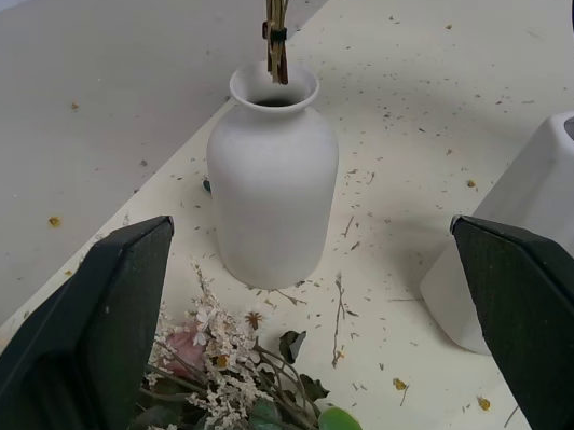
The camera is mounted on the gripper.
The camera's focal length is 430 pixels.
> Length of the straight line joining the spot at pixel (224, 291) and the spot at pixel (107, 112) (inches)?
9.4
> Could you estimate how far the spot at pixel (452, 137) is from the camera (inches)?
15.8
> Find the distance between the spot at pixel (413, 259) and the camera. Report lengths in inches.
12.1
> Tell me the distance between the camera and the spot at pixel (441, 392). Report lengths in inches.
9.7
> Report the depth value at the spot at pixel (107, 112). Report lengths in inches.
16.0
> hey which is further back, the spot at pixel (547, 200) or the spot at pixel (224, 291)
spot at pixel (224, 291)
